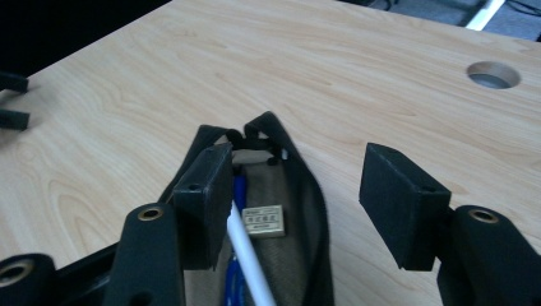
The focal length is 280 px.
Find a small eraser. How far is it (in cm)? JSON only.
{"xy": [263, 222], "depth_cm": 21.9}
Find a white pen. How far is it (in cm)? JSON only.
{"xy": [250, 262], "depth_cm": 18.4}
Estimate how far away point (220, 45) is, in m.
0.418
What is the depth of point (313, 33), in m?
0.404
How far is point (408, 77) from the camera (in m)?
0.318
